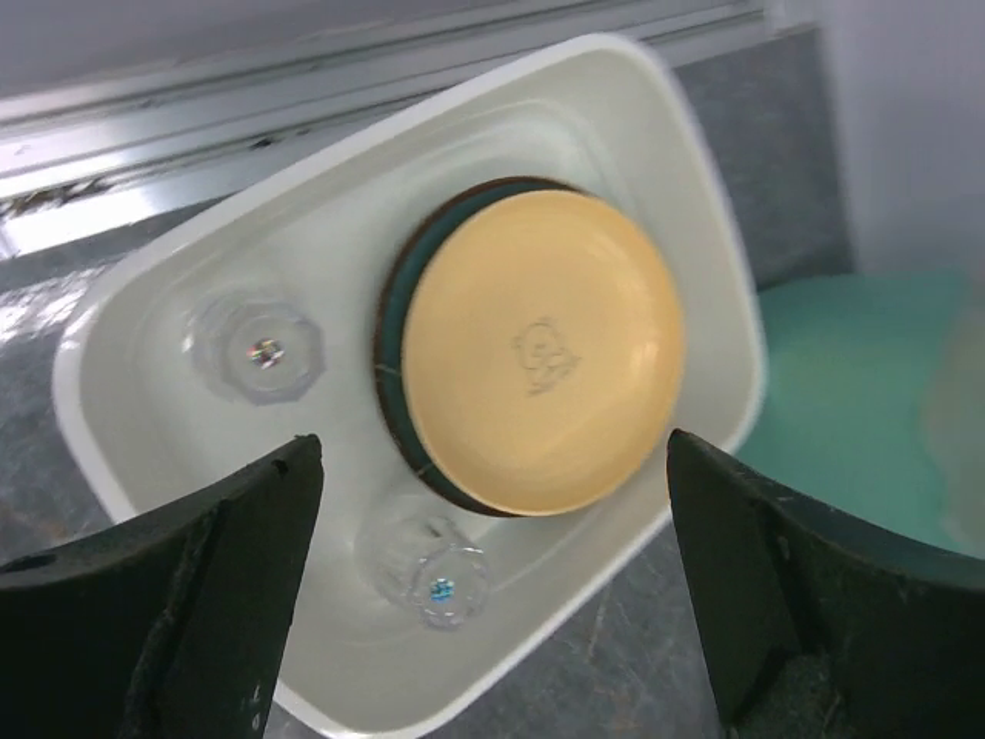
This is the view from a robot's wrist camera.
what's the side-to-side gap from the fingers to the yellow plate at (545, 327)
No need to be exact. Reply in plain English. For the yellow plate: 32 mm to the right.
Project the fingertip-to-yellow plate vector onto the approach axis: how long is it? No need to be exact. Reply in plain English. Approximately 195 mm.
